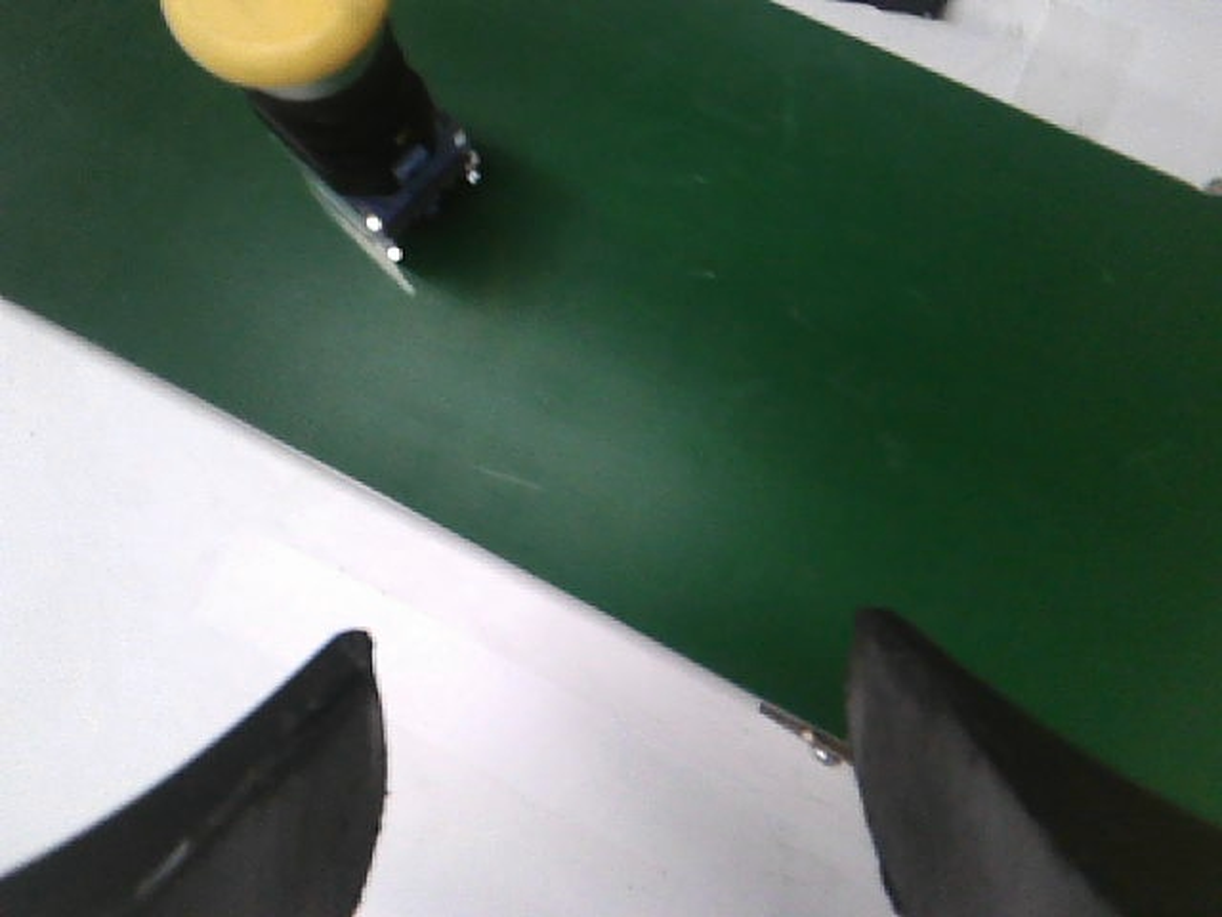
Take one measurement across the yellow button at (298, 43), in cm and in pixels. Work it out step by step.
Real size ≈ 2.9 cm
Edge pixels: (180, 43), (369, 43)
Size in pixels = 369 - 180 = 189 px
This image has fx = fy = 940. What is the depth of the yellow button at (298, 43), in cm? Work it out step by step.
Depth = focal length * real size / size in pixels = 940 * 2.9 / 189 = 14.4 cm
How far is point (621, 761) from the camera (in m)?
0.268
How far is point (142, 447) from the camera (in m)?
0.291
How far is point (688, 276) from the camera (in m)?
0.221
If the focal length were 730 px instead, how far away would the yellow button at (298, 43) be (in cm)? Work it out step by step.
Depth = focal length * real size / size in pixels = 730 * 2.9 / 189 = 11.2 cm
